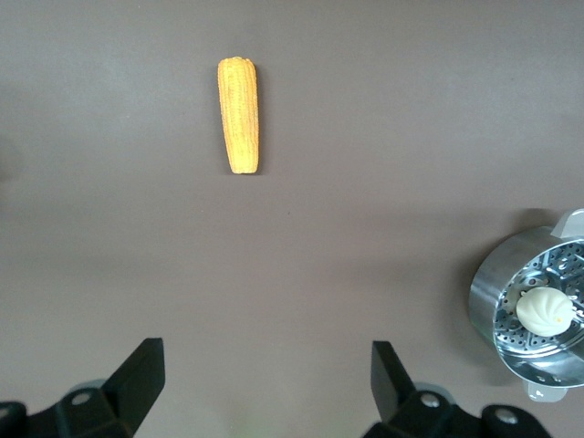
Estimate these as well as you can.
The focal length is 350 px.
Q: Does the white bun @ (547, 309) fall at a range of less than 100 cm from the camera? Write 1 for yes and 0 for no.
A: 1
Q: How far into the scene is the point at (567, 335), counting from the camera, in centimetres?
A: about 57.7 cm
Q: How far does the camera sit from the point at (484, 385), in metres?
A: about 0.628 m
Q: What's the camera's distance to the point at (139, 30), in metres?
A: about 0.487 m
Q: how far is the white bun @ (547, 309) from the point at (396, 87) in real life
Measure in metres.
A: about 0.413 m
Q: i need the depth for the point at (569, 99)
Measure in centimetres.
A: about 51.3 cm
